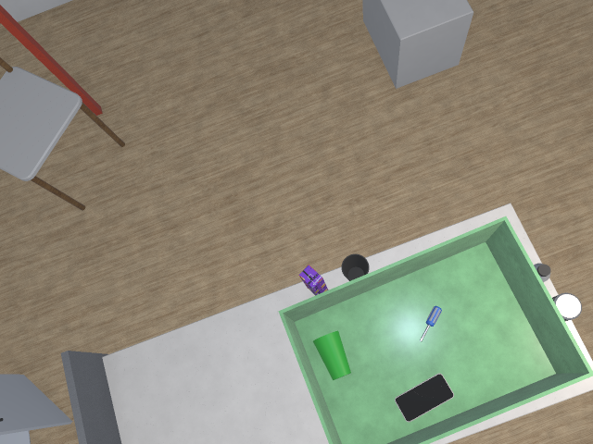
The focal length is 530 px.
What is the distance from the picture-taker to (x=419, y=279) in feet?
4.856

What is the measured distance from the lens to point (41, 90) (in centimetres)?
232.9

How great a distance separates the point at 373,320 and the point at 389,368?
0.134m

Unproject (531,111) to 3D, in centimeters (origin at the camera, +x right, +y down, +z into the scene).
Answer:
(110.9, -52.3, 249.3)

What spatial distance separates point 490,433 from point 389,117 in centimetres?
147.6

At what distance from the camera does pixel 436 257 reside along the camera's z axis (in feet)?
4.624

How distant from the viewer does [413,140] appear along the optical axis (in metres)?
2.529

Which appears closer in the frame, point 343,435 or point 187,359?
point 343,435

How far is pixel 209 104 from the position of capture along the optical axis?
272.9cm

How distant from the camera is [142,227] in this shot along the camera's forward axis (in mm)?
2584

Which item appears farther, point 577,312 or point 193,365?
point 193,365

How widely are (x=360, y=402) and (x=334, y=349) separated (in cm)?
16.5

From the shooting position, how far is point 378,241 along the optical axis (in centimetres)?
241.2

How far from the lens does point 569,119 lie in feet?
8.064

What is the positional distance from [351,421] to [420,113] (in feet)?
5.372

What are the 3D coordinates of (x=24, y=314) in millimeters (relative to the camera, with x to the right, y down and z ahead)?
(-1305, 447, 2534)

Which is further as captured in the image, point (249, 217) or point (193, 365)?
point (249, 217)
